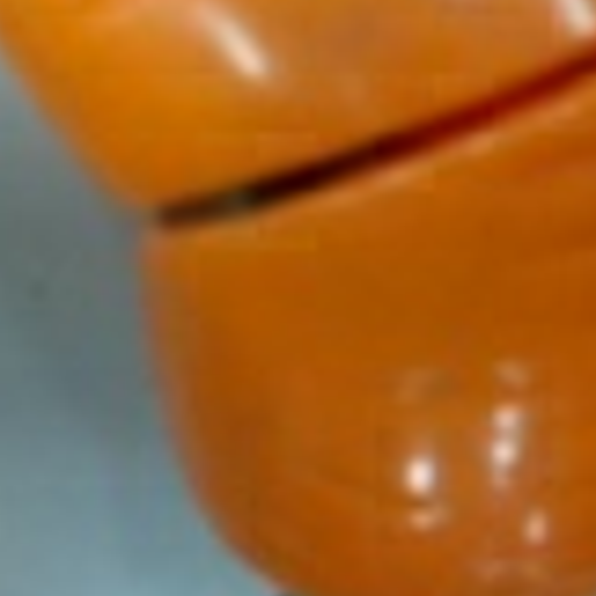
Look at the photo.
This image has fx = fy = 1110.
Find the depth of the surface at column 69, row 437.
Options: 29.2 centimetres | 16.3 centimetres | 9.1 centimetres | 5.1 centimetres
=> 9.1 centimetres
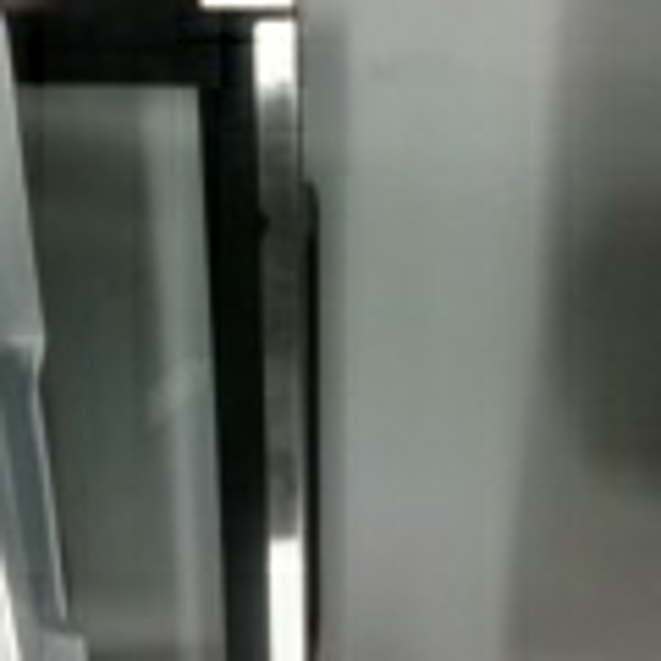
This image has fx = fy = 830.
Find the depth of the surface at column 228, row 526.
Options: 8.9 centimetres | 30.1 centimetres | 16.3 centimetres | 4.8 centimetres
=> 30.1 centimetres
